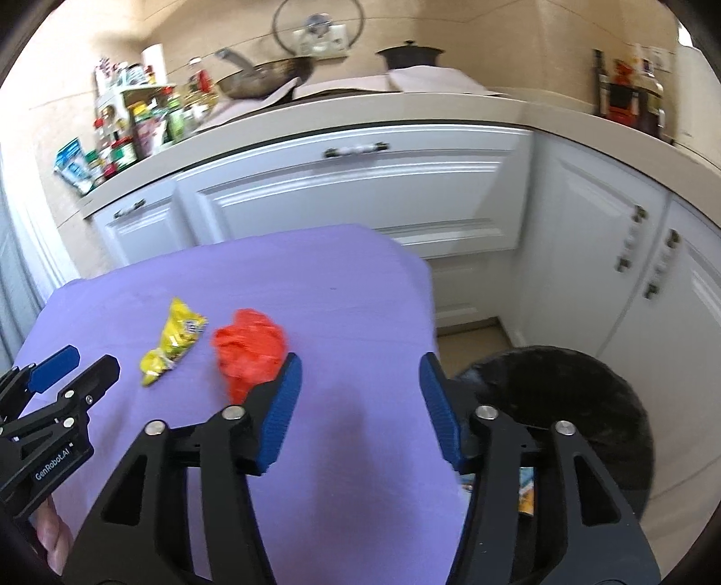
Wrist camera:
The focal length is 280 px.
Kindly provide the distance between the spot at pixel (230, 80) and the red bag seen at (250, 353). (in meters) Roughly 0.768 meters
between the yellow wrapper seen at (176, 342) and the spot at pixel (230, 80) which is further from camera The spot at pixel (230, 80)
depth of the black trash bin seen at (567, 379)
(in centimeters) Roughly 24.9 centimeters
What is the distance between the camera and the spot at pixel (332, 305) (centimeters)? Roughly 24.0 centimeters
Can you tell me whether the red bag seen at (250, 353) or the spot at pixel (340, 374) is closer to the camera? The red bag seen at (250, 353)
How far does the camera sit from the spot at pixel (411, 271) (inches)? Roughly 11.9 inches
